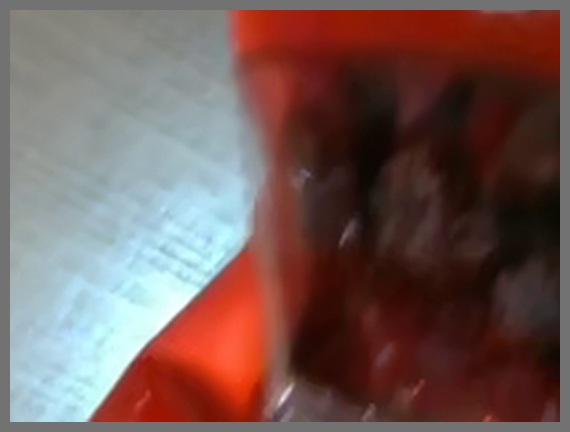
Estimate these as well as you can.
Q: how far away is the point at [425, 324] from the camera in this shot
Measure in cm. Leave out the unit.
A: 10.9
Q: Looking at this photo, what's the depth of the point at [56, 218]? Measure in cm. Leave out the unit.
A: 16.2
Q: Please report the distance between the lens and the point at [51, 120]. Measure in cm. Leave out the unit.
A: 15.8
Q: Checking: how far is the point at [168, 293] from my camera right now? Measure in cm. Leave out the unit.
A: 16.0
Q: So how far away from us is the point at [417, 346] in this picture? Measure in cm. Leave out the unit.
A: 11.0
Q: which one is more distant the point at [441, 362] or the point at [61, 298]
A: point at [61, 298]
